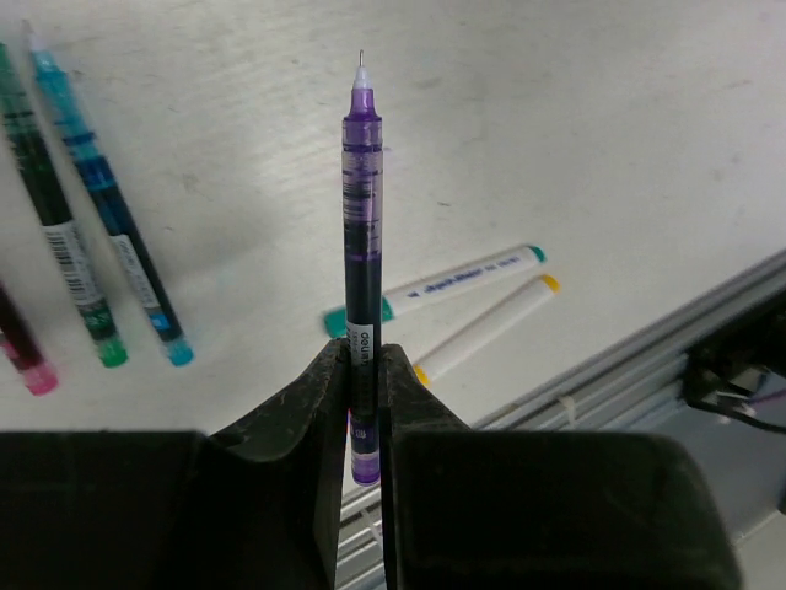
Looking at the purple pen located at (x=361, y=159) and the green-ended pen located at (x=37, y=171), the camera sits closer to the purple pen.
